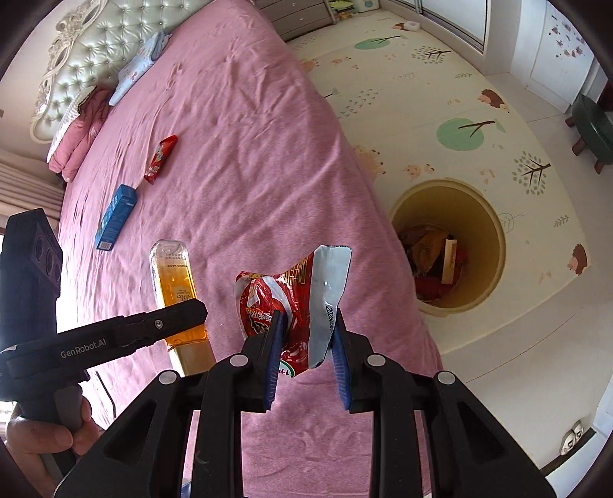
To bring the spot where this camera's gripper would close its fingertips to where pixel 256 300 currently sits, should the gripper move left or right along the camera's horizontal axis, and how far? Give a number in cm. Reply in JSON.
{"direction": "left", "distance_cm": 3.0}

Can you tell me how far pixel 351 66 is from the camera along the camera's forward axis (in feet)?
2.840

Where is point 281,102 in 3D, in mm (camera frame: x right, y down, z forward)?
(-36, -238, 305)

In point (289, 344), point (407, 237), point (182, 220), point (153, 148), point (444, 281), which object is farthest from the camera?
point (407, 237)

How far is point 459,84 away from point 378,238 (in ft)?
3.495

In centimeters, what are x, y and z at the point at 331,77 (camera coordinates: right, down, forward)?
(12.8, -87.5, 89.2)

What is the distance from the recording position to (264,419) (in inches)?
8.63

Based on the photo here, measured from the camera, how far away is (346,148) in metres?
0.273

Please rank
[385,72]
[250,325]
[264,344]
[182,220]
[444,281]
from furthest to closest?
[385,72], [444,281], [182,220], [250,325], [264,344]

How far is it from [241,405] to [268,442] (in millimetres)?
222

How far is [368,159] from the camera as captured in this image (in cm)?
77.2

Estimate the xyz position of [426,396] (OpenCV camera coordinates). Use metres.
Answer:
(0.042, 0.048, 0.063)

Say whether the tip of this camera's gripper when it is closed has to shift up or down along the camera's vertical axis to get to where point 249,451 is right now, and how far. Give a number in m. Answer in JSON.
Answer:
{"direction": "down", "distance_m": 0.207}

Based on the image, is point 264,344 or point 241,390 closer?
point 241,390

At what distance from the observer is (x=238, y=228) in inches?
11.12

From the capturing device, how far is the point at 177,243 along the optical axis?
0.171 m

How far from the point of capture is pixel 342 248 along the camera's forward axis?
0.336ft

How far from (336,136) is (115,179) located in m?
0.655

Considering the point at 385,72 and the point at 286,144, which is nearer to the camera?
the point at 286,144

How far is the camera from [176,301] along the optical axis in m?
0.150

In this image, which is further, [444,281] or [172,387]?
[444,281]

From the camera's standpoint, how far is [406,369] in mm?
191

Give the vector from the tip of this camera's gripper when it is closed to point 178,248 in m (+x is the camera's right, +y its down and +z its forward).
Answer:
(-0.103, -0.044, 0.041)

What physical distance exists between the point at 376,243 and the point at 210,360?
0.602ft

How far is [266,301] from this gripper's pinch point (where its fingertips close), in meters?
0.025

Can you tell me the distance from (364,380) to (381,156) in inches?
32.91

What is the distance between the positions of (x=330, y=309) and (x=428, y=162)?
808 millimetres
